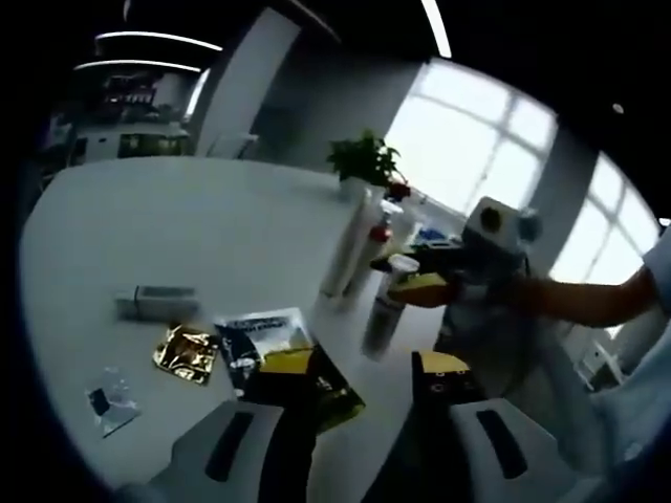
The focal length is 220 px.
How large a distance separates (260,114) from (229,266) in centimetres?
342.7

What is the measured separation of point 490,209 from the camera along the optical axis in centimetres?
20.6

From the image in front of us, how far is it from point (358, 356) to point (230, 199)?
1.654 ft

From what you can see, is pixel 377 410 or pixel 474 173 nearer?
pixel 377 410

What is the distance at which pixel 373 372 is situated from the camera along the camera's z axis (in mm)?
248

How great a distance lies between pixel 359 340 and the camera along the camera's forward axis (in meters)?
0.29

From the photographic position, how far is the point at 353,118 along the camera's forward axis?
91.49 inches

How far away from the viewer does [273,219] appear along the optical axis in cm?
51.2

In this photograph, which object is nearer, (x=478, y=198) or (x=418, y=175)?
(x=478, y=198)

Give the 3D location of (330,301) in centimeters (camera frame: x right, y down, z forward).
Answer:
(-4.2, 6.6, 33.8)

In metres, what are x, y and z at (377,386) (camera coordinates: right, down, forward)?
(0.024, 0.150, 0.231)

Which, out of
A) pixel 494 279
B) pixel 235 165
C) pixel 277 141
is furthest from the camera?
pixel 277 141

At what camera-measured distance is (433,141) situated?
212.7cm

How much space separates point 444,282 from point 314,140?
2902mm

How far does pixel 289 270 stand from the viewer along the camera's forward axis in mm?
361

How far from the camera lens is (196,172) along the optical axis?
1.928ft

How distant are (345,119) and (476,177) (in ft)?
5.54

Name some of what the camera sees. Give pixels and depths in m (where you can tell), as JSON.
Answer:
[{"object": "small box", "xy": [155, 302]}, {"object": "green potted plant", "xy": [362, 162], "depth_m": 0.962}, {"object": "tube", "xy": [346, 252], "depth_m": 0.268}, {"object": "round white table", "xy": [157, 231]}]
